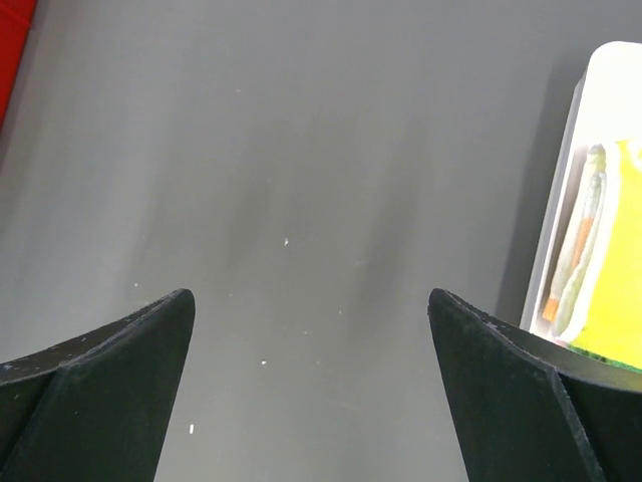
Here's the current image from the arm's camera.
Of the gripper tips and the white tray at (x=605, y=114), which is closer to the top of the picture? The white tray at (x=605, y=114) is closer to the top edge than the gripper tips.
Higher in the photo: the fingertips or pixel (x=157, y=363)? In the photo, the fingertips appear higher than pixel (x=157, y=363).
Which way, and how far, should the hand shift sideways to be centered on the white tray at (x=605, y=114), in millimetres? Should be 199 mm right.
